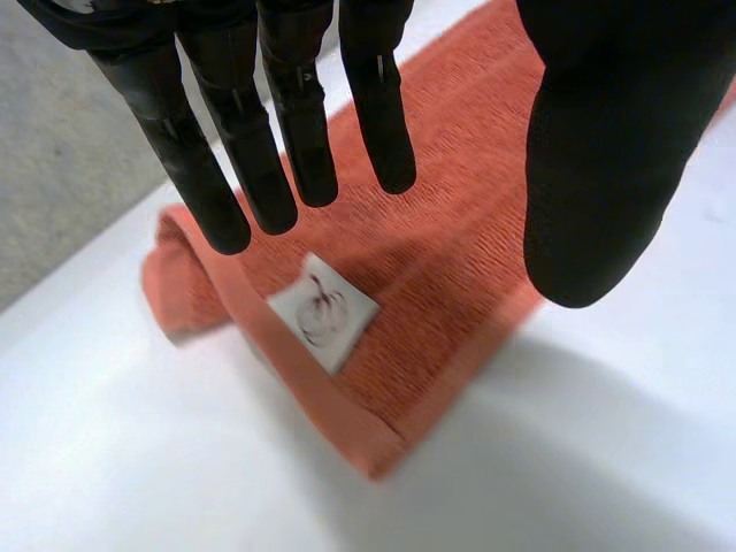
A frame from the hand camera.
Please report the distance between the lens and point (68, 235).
roughly 53.5 centimetres

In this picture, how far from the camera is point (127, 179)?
roughly 55.7 centimetres

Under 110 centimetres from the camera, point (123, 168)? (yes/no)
yes

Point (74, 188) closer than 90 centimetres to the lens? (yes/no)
yes

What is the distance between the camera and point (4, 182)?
roughly 48.9 centimetres

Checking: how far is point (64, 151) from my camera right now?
roughly 51.3 centimetres

